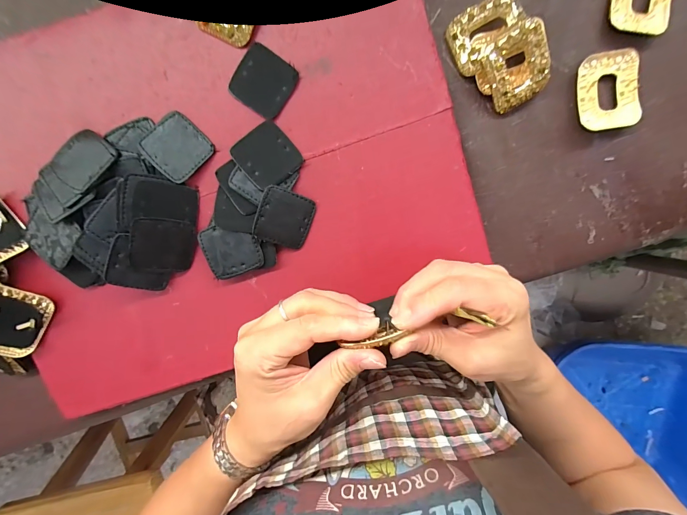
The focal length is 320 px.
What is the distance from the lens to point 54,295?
0.27 metres

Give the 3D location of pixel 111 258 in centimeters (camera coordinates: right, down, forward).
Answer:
(-17.5, 0.1, 24.2)

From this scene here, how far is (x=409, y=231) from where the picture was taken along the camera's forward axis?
0.27 meters

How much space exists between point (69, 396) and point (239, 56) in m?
0.33

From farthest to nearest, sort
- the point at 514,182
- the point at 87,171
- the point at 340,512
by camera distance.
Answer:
1. the point at 514,182
2. the point at 87,171
3. the point at 340,512

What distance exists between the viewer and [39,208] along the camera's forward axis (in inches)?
9.73

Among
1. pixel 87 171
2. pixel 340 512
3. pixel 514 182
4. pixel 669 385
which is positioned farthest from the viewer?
pixel 669 385

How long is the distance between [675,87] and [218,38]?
0.37 meters

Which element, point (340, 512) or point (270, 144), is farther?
point (270, 144)

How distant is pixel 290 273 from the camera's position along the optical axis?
0.27 meters

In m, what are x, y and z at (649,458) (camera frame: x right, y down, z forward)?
(0.969, 0.637, 1.011)

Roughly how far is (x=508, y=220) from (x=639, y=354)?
3.609ft

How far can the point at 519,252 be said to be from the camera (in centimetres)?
28.4

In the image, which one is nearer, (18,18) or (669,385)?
(18,18)

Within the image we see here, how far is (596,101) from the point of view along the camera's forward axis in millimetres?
263

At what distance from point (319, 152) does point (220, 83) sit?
0.09 metres

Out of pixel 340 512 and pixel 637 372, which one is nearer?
pixel 340 512

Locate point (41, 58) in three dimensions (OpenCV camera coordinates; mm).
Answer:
(-228, -151, 242)

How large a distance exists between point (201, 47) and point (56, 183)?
0.497ft

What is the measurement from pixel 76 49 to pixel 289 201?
0.648ft

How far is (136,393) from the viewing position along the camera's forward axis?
0.944 feet

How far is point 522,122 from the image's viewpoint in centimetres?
27.3

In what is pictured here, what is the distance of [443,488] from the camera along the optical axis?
194mm
